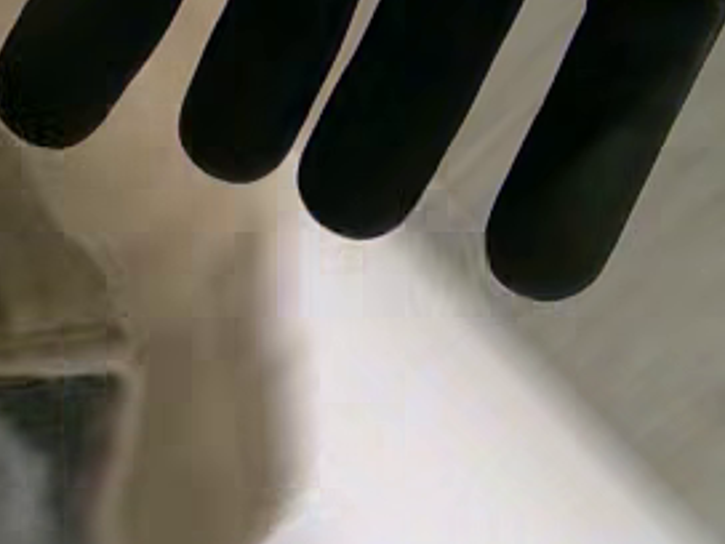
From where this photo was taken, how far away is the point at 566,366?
Approximately 0.635 meters.
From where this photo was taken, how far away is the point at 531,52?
Approximately 0.644 meters.
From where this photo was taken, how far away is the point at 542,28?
Approximately 0.642 meters.
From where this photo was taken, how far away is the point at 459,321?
Approximately 0.603 meters.
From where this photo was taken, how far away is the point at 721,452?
Approximately 0.603 meters.
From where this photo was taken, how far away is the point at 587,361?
Approximately 0.630 meters.
